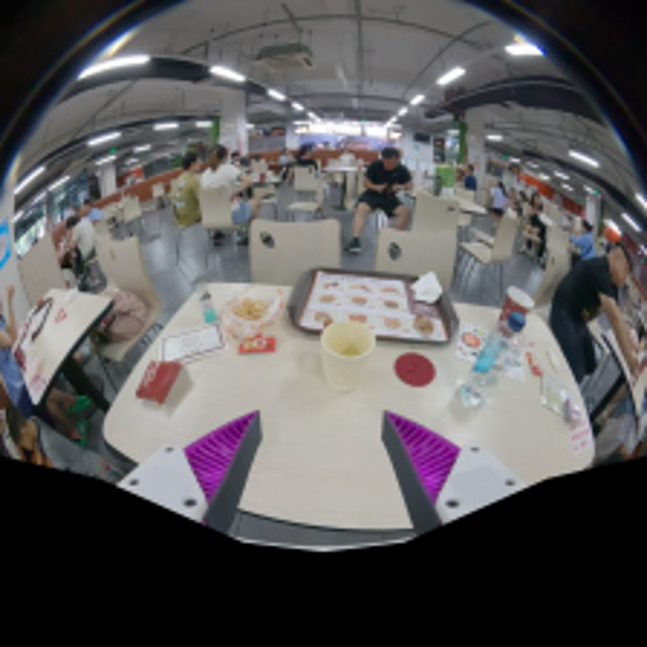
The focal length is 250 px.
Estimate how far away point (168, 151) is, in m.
5.10
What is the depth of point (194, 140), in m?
5.11
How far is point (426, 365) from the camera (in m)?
0.51
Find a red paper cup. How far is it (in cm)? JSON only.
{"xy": [518, 298], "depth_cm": 51.0}
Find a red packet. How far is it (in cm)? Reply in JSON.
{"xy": [157, 379], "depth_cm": 41.1}
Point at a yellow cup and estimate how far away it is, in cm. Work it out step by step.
Position in the image: (348, 348)
Edge pixels: (348, 324), (348, 388)
Apparent span = 388 - 324 = 64 px
Real span ≈ 11.6 cm
Distance = focal length × real span / apparent span = 250 × 11.6 / 64 = 45.3 cm
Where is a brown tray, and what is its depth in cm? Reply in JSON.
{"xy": [298, 298], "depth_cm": 64.4}
